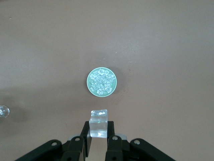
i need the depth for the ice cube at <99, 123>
143 mm
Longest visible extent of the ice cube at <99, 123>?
32 mm
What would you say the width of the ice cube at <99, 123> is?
20 mm
